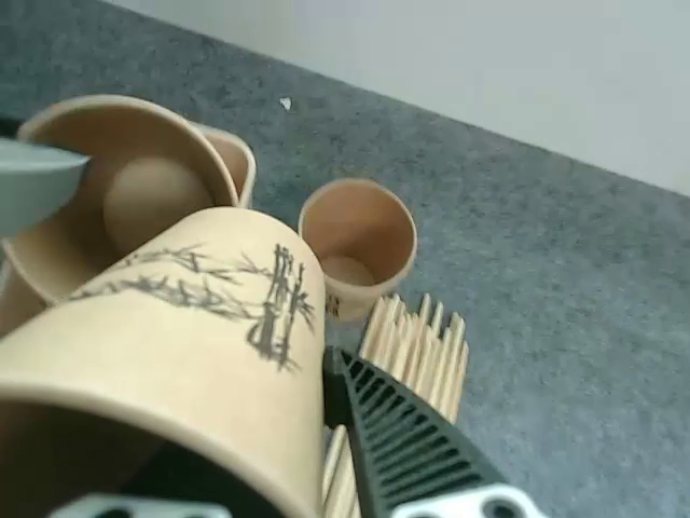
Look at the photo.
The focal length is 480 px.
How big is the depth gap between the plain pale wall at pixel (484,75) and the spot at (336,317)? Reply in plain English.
The camera's distance to the plain pale wall at pixel (484,75) is greater than its distance to the spot at (336,317) by 7.2 cm.

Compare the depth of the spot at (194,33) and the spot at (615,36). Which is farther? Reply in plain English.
Of the spot at (194,33) and the spot at (615,36), the one farther from the camera is the spot at (194,33).

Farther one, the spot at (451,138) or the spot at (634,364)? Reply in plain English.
Of the spot at (451,138) and the spot at (634,364), the camera is farther from the spot at (451,138).

